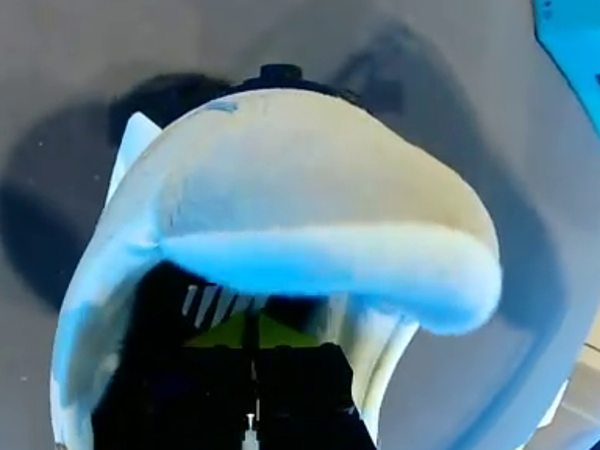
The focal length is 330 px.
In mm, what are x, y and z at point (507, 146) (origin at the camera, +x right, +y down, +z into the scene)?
(162, -55, 212)

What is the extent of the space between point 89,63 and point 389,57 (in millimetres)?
148

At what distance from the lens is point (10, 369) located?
0.11 meters

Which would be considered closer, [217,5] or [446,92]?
[217,5]

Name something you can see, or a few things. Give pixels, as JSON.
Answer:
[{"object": "padded tongue", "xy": [355, 261]}]

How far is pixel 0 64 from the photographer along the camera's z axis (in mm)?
84

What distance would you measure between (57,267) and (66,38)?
0.10m

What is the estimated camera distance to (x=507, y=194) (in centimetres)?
22.3

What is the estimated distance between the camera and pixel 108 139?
0.375 feet

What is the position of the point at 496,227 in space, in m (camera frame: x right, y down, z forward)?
(0.154, 0.006, 0.225)

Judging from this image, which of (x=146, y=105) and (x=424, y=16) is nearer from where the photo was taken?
(x=146, y=105)

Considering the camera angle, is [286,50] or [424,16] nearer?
[286,50]

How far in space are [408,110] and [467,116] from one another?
5.5 cm

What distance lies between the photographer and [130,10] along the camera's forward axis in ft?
0.34

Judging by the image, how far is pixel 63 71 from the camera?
99mm

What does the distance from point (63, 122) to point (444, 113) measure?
0.20 m

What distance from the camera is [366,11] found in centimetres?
14.5

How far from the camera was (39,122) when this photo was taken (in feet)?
0.33
